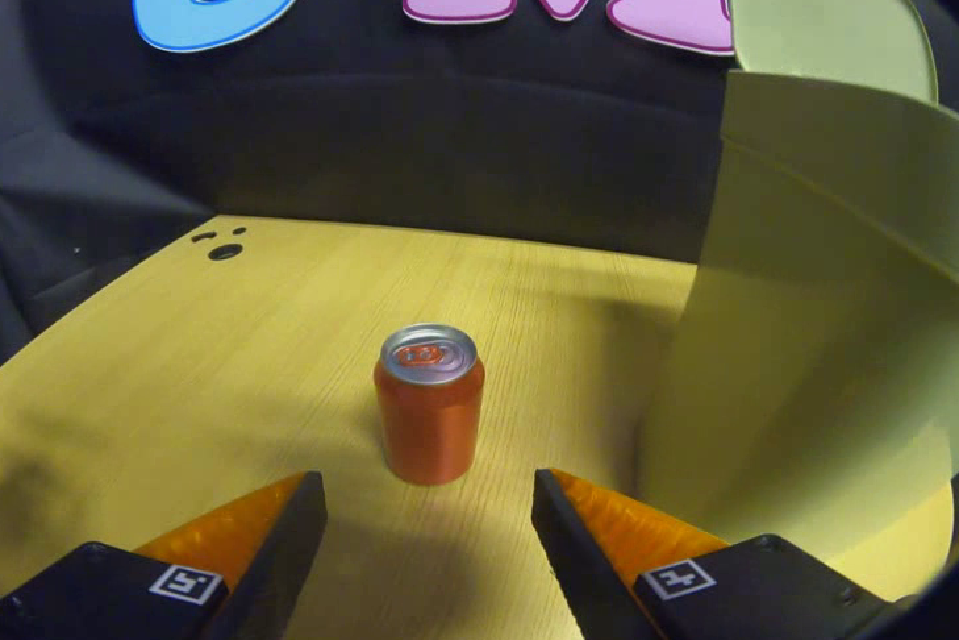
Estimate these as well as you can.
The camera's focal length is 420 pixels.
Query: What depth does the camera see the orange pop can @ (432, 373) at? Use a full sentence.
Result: The orange pop can @ (432, 373) has a depth from the camera of 21.8 centimeters.
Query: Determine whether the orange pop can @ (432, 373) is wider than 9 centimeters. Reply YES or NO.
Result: NO
